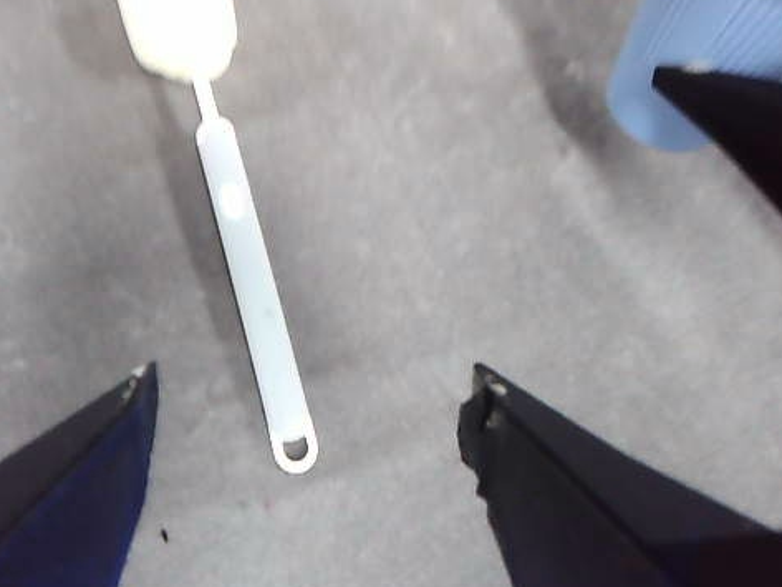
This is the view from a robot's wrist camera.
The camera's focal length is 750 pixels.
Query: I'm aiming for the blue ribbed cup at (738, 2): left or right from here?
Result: right
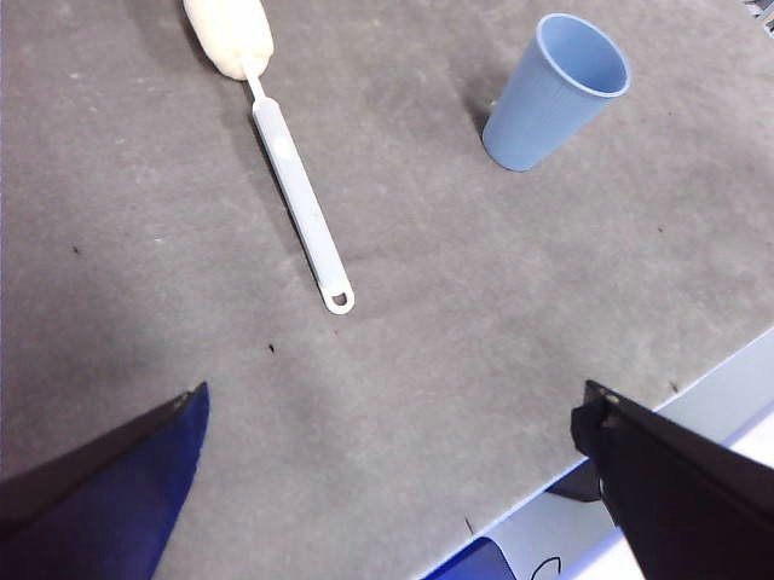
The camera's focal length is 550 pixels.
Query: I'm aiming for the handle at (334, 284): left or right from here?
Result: left
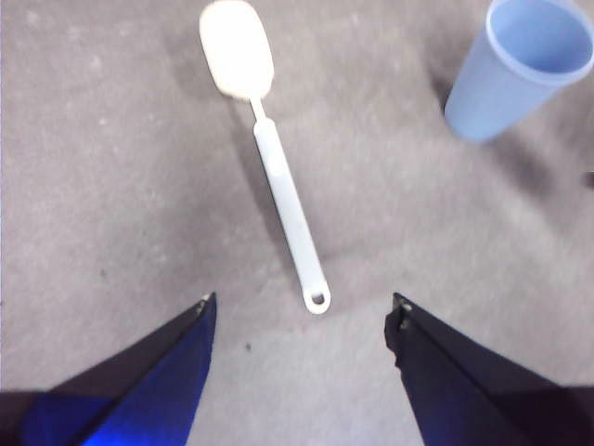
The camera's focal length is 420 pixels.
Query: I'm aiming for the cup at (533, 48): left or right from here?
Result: right
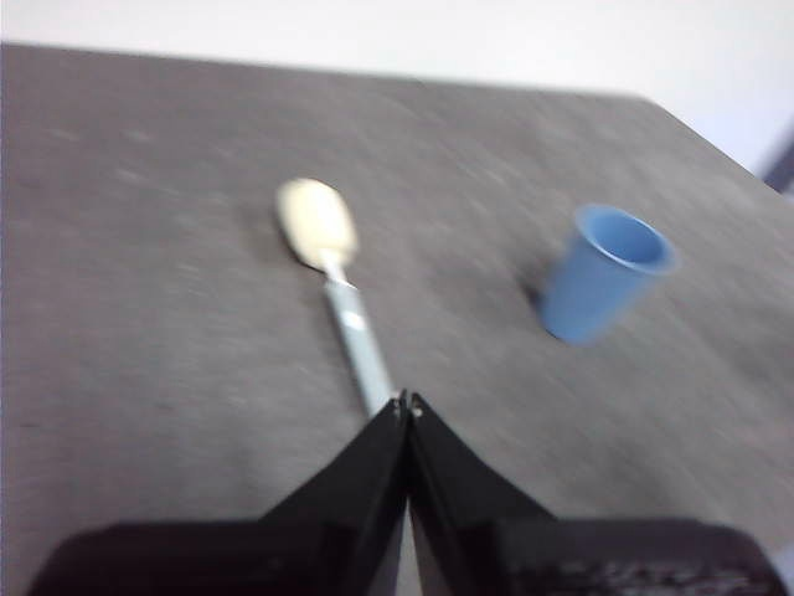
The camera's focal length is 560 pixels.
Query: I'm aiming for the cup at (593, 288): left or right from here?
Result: right
